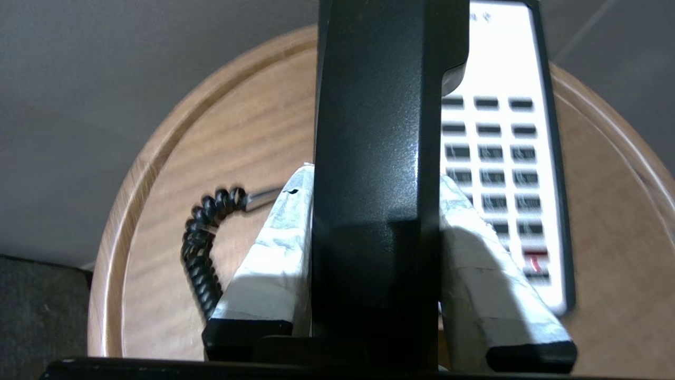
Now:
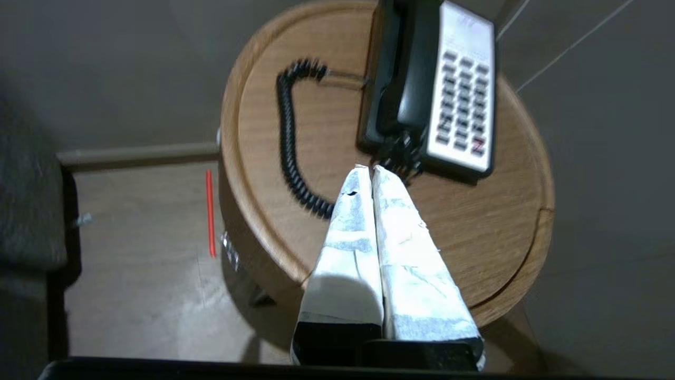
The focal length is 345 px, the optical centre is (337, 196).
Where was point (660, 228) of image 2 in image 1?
out of view
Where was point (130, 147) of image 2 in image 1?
hidden
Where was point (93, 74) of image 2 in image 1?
[57, 207]
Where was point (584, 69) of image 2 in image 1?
out of view
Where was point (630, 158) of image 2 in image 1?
out of view
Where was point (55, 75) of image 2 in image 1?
[21, 223]
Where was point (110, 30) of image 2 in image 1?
[38, 169]
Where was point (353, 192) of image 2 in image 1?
moved
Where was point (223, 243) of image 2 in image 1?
hidden
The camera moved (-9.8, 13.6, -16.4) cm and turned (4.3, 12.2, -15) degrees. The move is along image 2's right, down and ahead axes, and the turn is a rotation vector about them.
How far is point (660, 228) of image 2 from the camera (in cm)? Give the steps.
Same point in image 1: out of view, so can't triangulate
Depth by eye ≈ 69.9 cm
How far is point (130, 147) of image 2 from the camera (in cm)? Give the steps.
Same point in image 1: hidden, so can't triangulate
Depth by eye ≈ 82.2 cm
